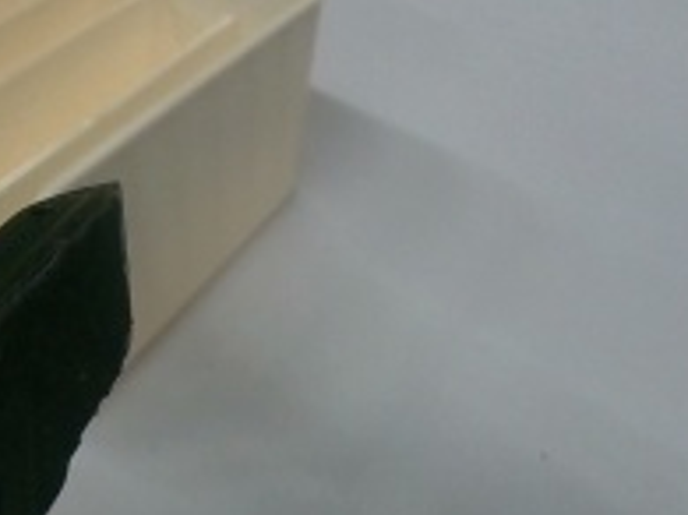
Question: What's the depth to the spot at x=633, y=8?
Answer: Estimated at 36.9 cm.

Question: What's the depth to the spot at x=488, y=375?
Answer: Estimated at 24.0 cm.

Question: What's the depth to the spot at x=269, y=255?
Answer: Estimated at 26.6 cm.

